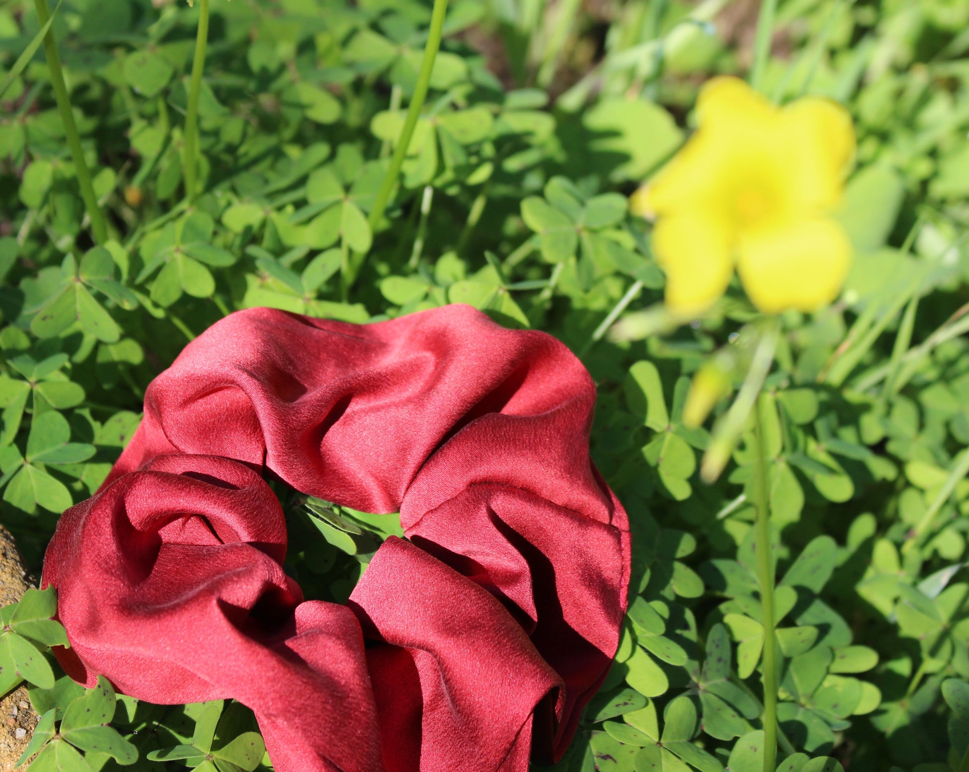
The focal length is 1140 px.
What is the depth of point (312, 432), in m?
0.221
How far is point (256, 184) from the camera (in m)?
0.294
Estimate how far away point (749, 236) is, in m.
0.160
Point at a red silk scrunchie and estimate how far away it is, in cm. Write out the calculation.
Location: (422, 600)
Endpoints: (58, 533), (625, 552)
Size in pixels = sqrt((625 - 58)**2 + (552 - 533)**2) = 567 px
Physical size ~ 10.5 cm
Distance = focal length * physical size / size in pixels = 1140 * 10.5 / 567 = 21.1 cm
